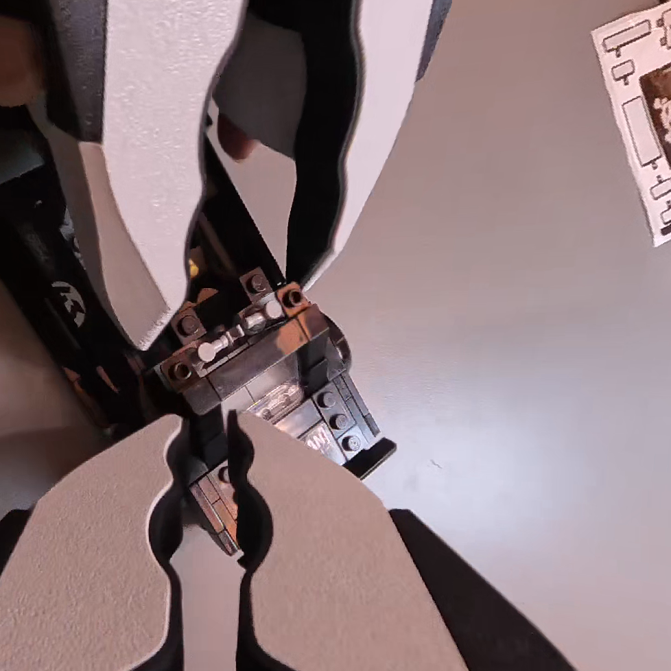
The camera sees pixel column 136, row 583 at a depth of 70 mm.
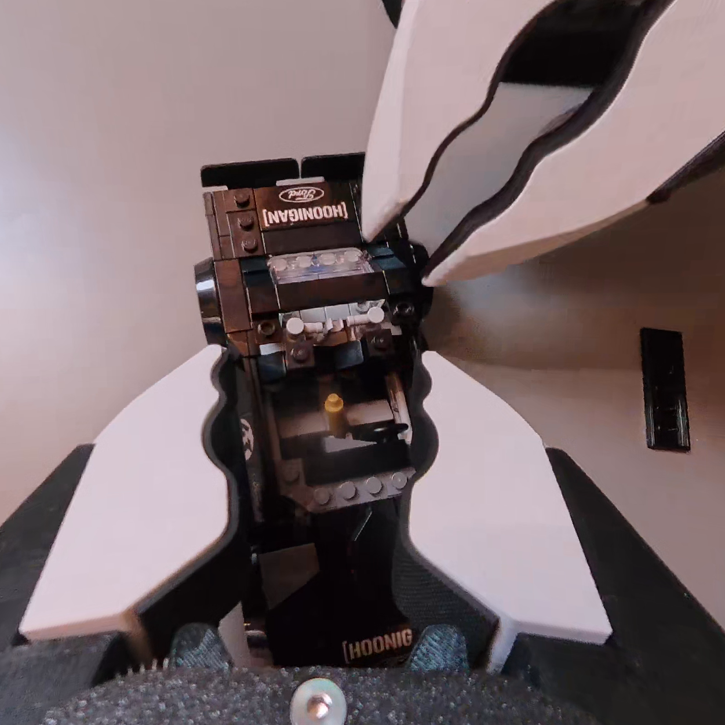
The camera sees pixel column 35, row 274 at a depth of 158 mm.
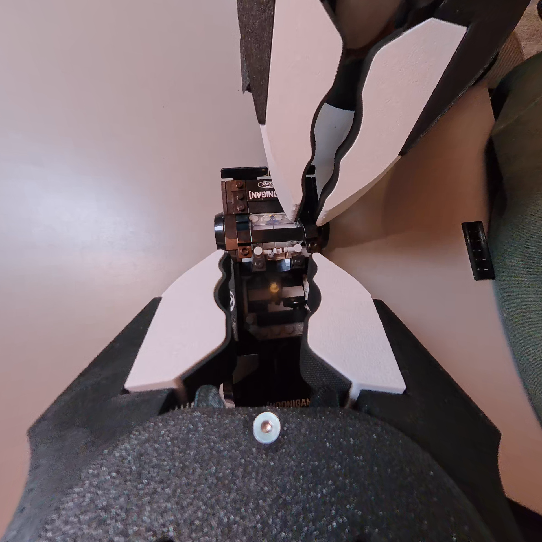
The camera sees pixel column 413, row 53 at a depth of 81 mm.
